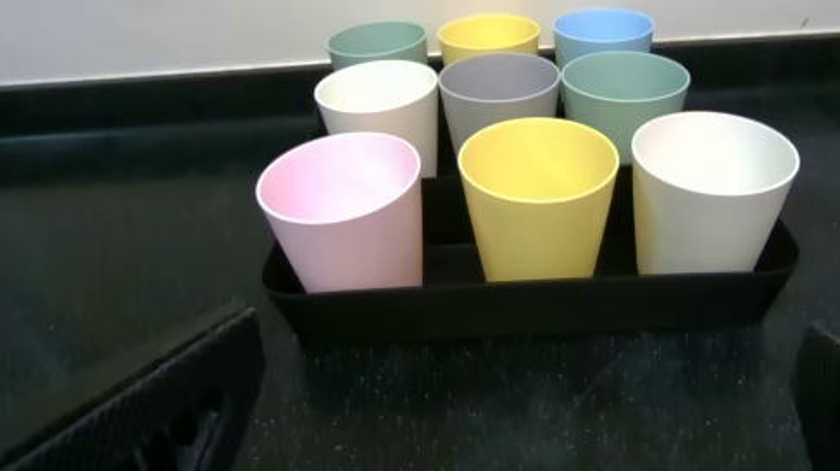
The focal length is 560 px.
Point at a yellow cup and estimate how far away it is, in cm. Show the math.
Position in the image: (539, 163)
Opposite edges: (536, 117), (544, 277)
Size in pixels = sqrt((544 - 536)^2 + (277 - 117)^2) = 160 px
Physical size: about 8.3 cm
Distance = focal length * physical size / size in pixels = 560 * 8.3 / 160 = 29.1 cm
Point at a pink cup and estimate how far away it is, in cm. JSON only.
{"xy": [340, 192], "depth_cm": 29.5}
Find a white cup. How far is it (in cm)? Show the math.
Position in the image: (714, 163)
Opposite edges: (714, 113), (719, 272)
Size in pixels = sqrt((719 - 714)^2 + (272 - 113)^2) = 159 px
Physical size: about 8.2 cm
Distance = focal length * physical size / size in pixels = 560 * 8.2 / 159 = 28.9 cm
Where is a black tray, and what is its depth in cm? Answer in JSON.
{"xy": [611, 302], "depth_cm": 27.0}
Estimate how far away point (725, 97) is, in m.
0.495
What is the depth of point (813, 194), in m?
0.376
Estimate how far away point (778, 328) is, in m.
0.283
